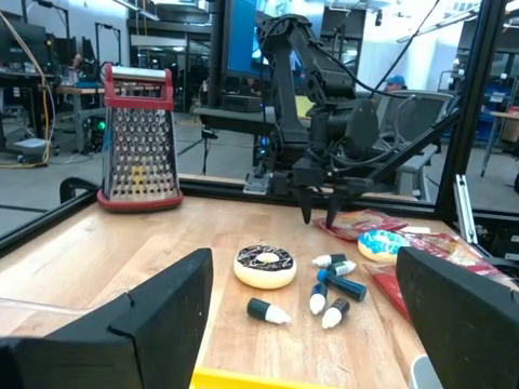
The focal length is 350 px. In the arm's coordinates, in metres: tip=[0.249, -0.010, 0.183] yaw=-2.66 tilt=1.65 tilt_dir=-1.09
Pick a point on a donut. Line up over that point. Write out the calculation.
Donut: pixel (264, 264)
Going straight down, the gripper lands: below the image
Offset right in the image ~ -0.004 m
Offset up in the image ~ 0.310 m
Image right, in the arm's axes = (cos(yaw), sin(yaw)) = (cos(-2.66), sin(-2.66)) = (-0.886, -0.463)
Image up, in the arm's axes = (-sin(yaw), cos(yaw)) = (0.463, -0.886)
Move = offset right * image right + offset up * image up = -0.004 * (-0.886, -0.463) + 0.310 * (0.463, -0.886) = (0.147, -0.273) m
New position = tip + move = (0.249, -0.010) + (0.147, -0.273) = (0.396, -0.283) m
Distance to move = sqrt(0.147**2 + (-0.273)**2) = 0.310 m
Lined up already (within 0.02 m)? 0.310 >= 0.02, so no
